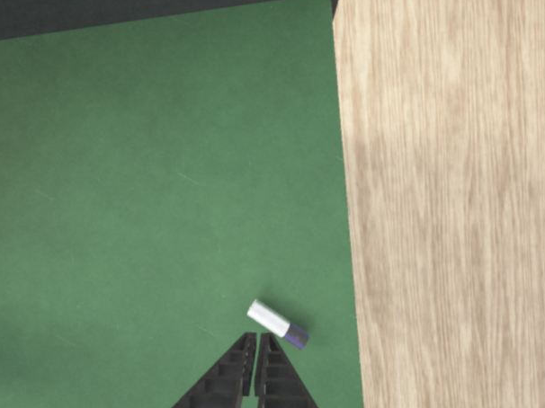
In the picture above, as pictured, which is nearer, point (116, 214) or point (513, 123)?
point (116, 214)

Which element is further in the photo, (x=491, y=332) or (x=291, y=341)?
(x=491, y=332)

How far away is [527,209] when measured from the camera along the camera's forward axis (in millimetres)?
1064

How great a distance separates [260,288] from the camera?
300 mm

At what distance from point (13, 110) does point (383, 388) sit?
54.42 inches

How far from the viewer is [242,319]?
303 mm

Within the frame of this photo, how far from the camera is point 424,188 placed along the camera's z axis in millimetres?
1081

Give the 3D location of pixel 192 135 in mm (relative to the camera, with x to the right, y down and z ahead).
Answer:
(-83, -71, 295)

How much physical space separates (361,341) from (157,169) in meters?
1.12

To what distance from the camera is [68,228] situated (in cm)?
30.9

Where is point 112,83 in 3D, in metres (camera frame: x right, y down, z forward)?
(-0.167, -0.126, 0.297)

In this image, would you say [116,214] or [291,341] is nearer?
[291,341]

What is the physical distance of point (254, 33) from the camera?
286 millimetres

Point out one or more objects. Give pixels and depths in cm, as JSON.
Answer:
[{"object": "battery", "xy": [278, 324], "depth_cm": 28.3}]

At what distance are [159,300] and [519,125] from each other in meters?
1.33

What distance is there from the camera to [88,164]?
303 mm

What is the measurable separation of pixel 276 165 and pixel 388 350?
1.13 metres

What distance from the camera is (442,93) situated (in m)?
1.06
